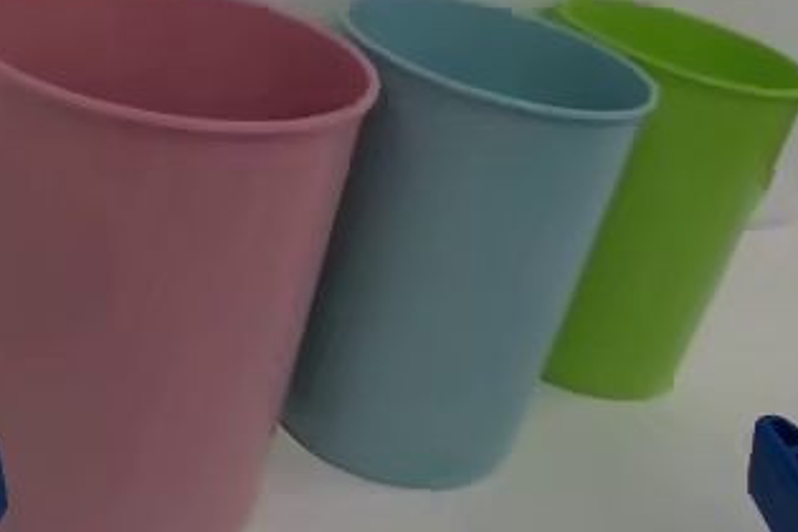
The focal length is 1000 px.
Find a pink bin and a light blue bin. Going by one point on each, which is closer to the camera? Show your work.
Pink bin: at (143, 229), depth ≈ 34.4 cm
Light blue bin: at (480, 183), depth ≈ 44.5 cm
Compare the depths: 34.4 < 44.5
Closer: pink bin
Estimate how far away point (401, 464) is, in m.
0.515
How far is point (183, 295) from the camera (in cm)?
36.2
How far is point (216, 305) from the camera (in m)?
0.371
